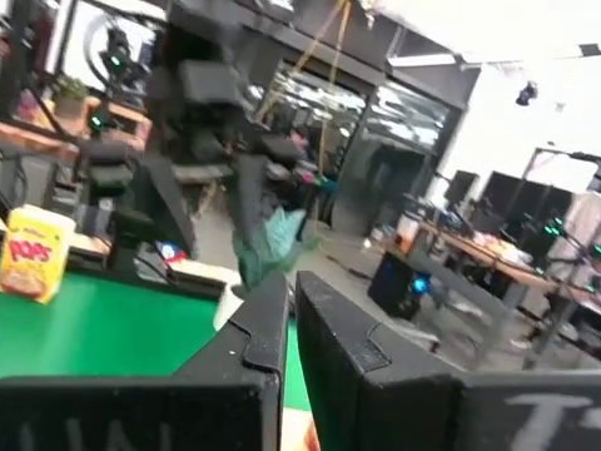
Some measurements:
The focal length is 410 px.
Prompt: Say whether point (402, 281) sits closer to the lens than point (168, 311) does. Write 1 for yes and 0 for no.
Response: 0

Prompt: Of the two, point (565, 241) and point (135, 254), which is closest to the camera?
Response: point (135, 254)

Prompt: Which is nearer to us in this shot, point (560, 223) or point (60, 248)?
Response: point (60, 248)

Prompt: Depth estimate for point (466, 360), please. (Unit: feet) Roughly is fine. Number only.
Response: 11

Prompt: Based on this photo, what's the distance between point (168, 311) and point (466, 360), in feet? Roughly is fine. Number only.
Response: 11

